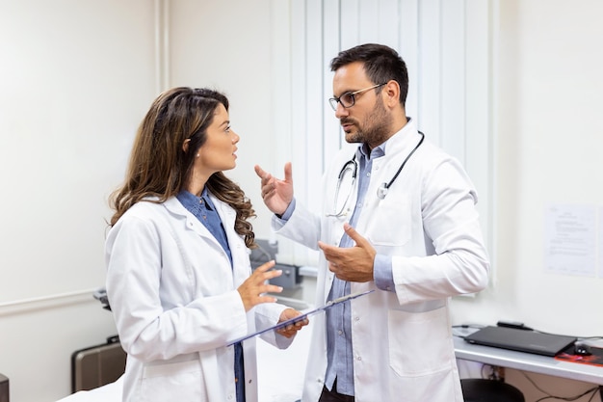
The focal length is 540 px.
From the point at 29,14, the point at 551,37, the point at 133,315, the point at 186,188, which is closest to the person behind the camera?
the point at 133,315

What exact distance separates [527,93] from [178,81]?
2158mm

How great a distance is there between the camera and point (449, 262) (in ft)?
4.33

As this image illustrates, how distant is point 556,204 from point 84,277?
2476 millimetres

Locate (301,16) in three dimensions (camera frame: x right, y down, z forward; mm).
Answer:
(-2, -949, 2760)

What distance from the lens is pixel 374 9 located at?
98.9 inches

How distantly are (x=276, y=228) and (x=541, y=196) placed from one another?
1164 millimetres

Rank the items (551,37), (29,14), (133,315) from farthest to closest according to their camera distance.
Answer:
(29,14) → (551,37) → (133,315)

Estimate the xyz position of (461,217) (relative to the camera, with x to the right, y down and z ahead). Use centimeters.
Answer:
(41, 4, 136)

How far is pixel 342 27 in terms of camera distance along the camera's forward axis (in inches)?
103

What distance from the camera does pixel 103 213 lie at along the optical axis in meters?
3.14

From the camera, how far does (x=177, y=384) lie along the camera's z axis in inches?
45.8

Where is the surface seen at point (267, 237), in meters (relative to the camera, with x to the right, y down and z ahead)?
(-0.19, 0.21, 3.02)

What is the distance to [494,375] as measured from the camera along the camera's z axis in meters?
2.32

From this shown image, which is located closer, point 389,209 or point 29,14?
point 389,209

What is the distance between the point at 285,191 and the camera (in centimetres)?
167

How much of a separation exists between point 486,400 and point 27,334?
7.51ft

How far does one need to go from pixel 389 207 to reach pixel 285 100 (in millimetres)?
1552

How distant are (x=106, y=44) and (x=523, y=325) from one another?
2.68m

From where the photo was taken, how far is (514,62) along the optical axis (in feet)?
7.26

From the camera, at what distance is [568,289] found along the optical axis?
2.14 m

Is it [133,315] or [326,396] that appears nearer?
[133,315]

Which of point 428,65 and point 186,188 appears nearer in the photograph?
point 186,188
